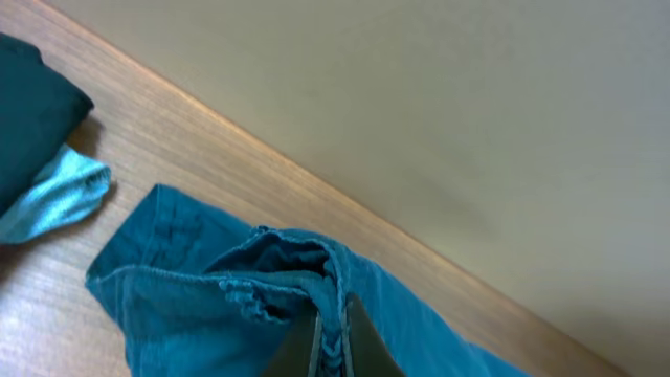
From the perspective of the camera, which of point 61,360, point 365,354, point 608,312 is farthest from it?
point 608,312

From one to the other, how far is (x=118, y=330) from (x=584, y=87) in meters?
0.467

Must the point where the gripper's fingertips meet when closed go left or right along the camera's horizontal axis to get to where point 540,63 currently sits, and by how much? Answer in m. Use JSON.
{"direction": "right", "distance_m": 0.181}

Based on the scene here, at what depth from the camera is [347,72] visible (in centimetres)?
35.5

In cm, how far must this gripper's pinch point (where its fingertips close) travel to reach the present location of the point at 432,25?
28.1

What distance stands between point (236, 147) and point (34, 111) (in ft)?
0.682

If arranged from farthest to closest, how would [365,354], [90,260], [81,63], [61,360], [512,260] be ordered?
1. [512,260]
2. [81,63]
3. [90,260]
4. [61,360]
5. [365,354]

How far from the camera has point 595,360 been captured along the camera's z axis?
2.352ft

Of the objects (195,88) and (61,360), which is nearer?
(61,360)

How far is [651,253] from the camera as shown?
0.444 meters

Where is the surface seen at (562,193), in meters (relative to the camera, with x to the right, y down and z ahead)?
(0.273, 0.004, 0.405)

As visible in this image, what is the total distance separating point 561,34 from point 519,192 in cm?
20.3

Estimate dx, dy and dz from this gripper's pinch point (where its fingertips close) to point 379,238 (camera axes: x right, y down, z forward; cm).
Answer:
(6.8, 4.1, 42.7)

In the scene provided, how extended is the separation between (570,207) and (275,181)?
0.378 metres

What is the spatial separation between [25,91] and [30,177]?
0.256 ft

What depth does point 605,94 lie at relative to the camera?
0.301 meters

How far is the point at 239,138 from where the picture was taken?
0.460 meters

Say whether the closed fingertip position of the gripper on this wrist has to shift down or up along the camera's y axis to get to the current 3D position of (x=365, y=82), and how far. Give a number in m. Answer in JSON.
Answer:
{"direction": "up", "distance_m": 0.147}

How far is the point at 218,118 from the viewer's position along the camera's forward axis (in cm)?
45.5

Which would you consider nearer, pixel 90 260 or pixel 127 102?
pixel 90 260

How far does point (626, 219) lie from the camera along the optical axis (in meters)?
0.409

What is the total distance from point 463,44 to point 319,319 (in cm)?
29.9

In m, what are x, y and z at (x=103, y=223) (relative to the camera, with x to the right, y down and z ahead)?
(-0.226, 0.033, 0.327)

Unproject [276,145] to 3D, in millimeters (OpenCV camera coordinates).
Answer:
(-83, -62, 476)

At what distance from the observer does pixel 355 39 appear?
1.064 ft

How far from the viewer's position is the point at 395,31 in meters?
0.309

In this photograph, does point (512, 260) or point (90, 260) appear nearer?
point (90, 260)
